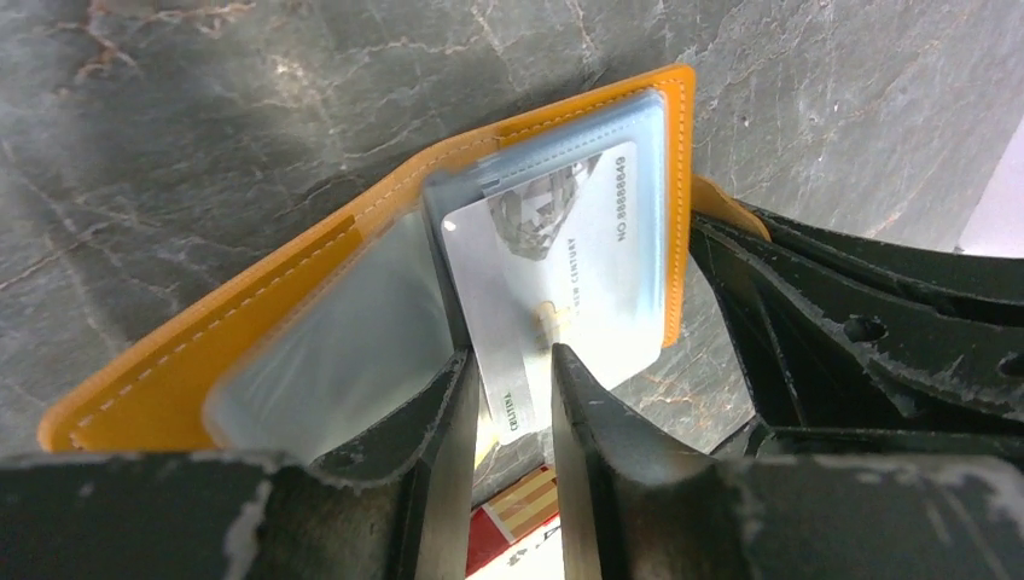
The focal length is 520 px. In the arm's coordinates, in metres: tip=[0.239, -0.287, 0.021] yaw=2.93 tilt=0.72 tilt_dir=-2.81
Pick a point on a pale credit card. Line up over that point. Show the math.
Pale credit card: at (556, 254)
Going straight down, the gripper lands at: (513, 356)
Offset right in the image: about 0.011 m
Offset up in the image: about 0.031 m
Image right, in the arm's axes = (cos(yaw), sin(yaw)) = (cos(2.93), sin(2.93)) = (-0.978, 0.210)
Image up, in the arm's axes = (-sin(yaw), cos(yaw)) = (-0.210, -0.978)
Move = offset right * image right + offset up * image up = 0.011 * (-0.978, 0.210) + 0.031 * (-0.210, -0.978) = (-0.017, -0.028) m
New position = tip + move = (0.239, -0.287) + (-0.017, -0.028) = (0.222, -0.315) m
Length of the move = sqrt((-0.017)^2 + (-0.028)^2) = 0.033 m
Lined up to begin with (within 0.02 m)? 0.033 >= 0.02, so no
